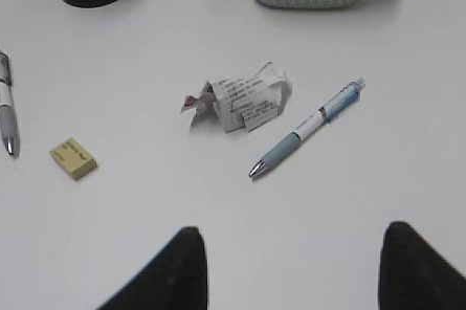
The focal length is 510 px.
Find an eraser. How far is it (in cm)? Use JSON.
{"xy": [75, 160], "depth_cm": 40.3}
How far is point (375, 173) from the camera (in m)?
0.407
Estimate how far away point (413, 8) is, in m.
0.533
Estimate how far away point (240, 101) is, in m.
0.418
